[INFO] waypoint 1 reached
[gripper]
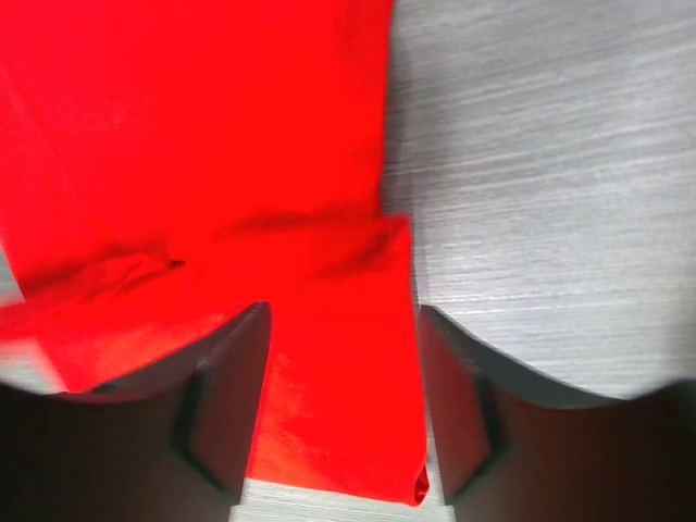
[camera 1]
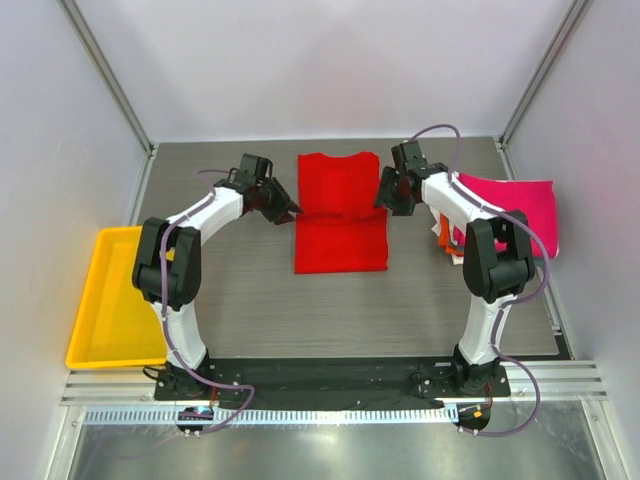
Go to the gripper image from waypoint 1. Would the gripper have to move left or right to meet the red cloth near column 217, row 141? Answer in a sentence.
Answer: I'd say left.
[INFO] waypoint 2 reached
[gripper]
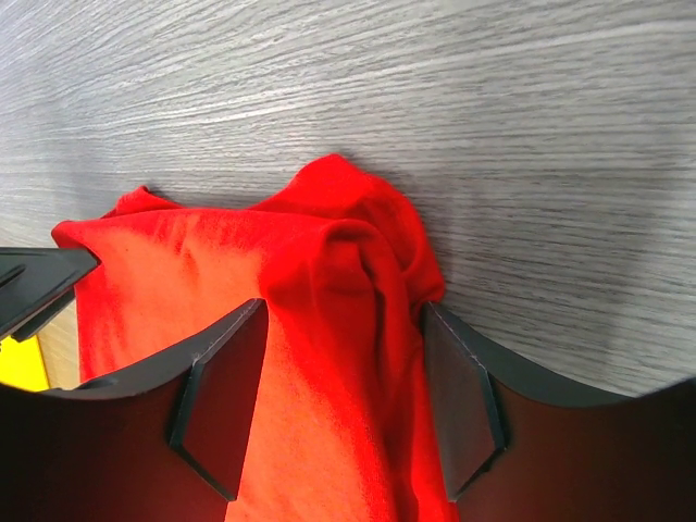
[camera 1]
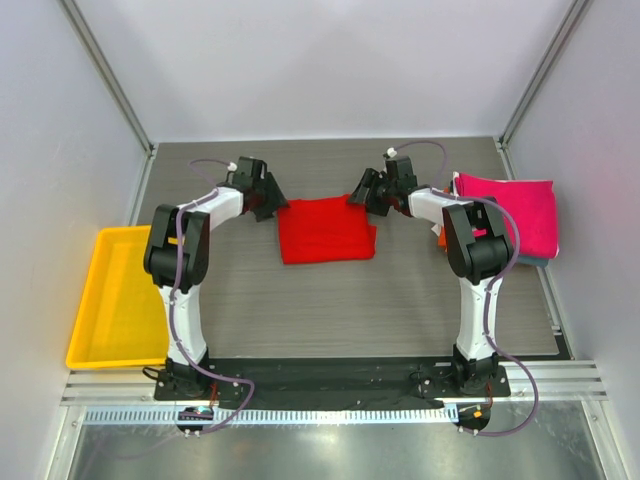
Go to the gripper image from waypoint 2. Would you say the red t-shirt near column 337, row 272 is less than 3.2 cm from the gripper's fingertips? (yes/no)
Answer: yes
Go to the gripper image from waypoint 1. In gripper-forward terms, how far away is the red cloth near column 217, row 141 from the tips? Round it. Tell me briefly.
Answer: Around 9 cm forward.
